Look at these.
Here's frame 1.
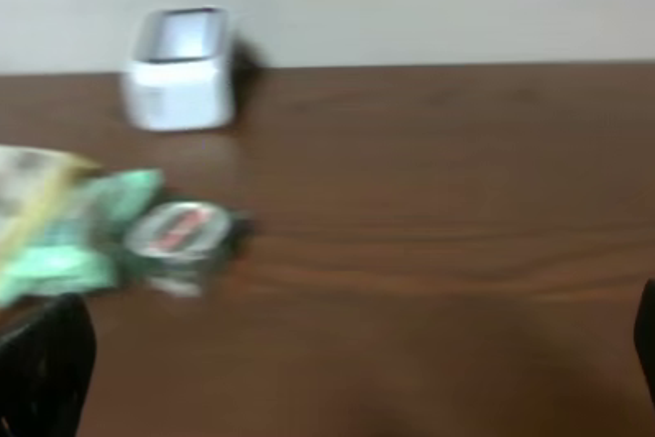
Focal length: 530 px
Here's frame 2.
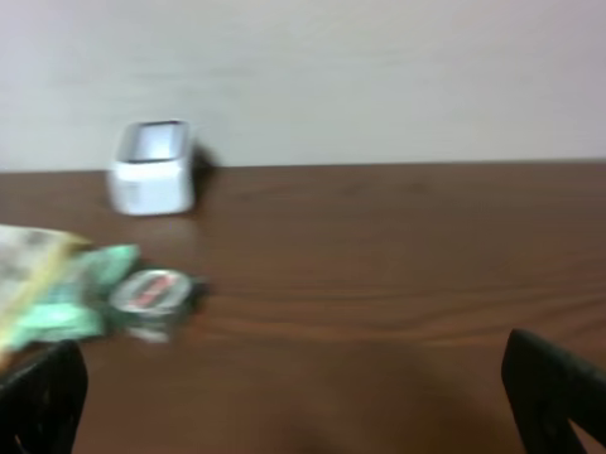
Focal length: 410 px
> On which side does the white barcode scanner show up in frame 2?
Left.
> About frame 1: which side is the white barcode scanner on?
Left.
